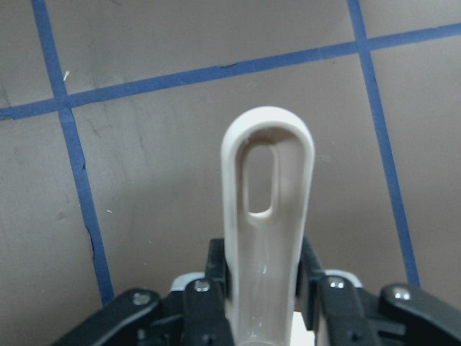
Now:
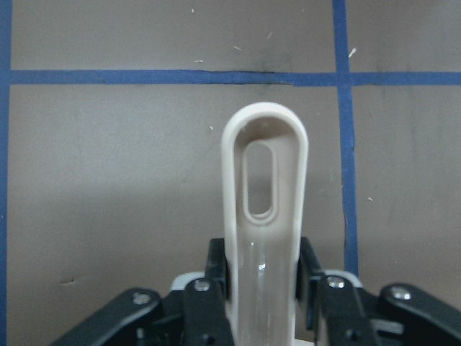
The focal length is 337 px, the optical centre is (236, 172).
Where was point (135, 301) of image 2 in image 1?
on the gripper
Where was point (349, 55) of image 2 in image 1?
[64, 79]
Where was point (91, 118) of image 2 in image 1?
out of view
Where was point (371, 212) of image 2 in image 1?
[113, 223]
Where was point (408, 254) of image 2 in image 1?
[156, 254]
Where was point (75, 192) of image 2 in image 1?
out of view
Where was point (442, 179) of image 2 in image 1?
[177, 178]
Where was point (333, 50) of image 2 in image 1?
[47, 77]
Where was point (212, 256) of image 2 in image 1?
on the gripper
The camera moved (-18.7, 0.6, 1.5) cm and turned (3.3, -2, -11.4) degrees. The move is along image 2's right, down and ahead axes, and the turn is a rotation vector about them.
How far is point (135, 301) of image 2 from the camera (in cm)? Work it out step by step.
Same point in image 1: it moves with the camera, so can't triangulate
Depth by eye: about 10.0 cm
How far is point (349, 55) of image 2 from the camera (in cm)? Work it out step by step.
Same point in image 1: (64, 79)
Lens distortion: small
Corrected for the turn = (64, 79) rotated by (-3.3, 2, 11.4) degrees = (100, 71)
Shift in x = 100 - 349 = -249 px
Pixels from centre = 100 - 236 = -136 px
Depth = (focal length * move right - pixels from centre * move ahead) / shift = (337 * (-18.7) - (-136) * 1.5) / (-249) = (-6301.9 - (-204)) / (-249) = -6097.9 / (-249) = 24.5 cm
